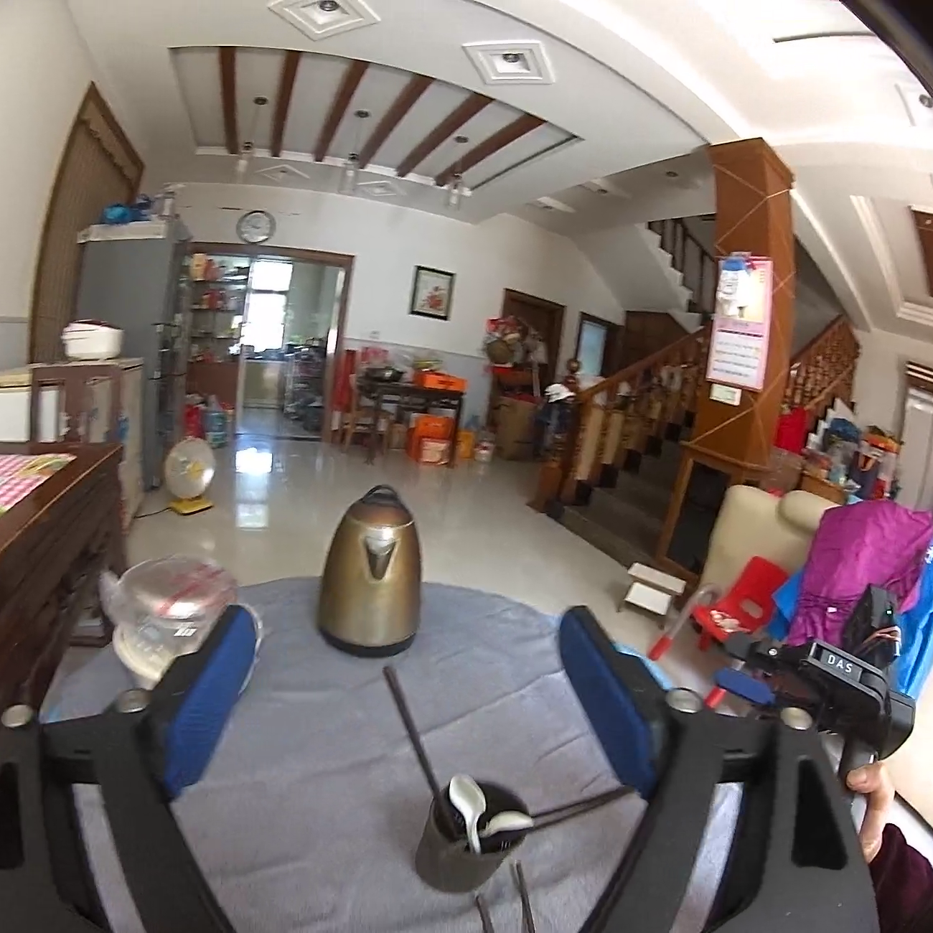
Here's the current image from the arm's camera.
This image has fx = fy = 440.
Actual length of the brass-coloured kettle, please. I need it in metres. 0.240 m.
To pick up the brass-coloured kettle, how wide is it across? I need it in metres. Around 0.134 m, I'd say.
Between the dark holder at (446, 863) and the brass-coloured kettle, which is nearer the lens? Looks like the dark holder.
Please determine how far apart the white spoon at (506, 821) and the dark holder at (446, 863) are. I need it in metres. approx 0.062 m
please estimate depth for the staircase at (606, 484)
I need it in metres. I'd say 3.265 m.
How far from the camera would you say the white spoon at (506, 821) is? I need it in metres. It's 0.254 m away.
